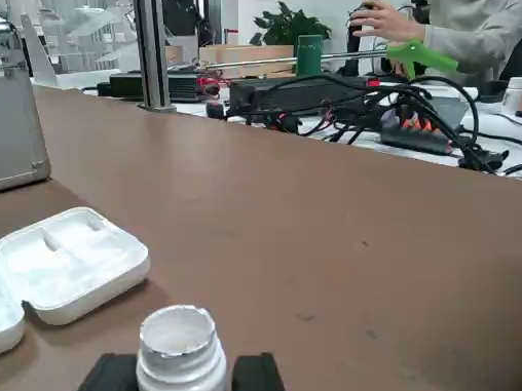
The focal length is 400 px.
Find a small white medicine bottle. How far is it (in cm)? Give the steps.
Pixel: (181, 390)
Edge pixels: (139, 387), (227, 382)
Span in pixels = √((227 − 139)² + (387 − 382)²) = 88 px
True span ≈ 3.0 cm
Distance = focal length × true span ÷ span in pixels = 400 × 3.0 ÷ 88 = 13.6 cm
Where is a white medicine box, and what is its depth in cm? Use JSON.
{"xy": [5, 278], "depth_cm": 24.5}
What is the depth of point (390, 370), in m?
0.187
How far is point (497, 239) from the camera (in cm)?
29.4
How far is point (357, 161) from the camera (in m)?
0.470
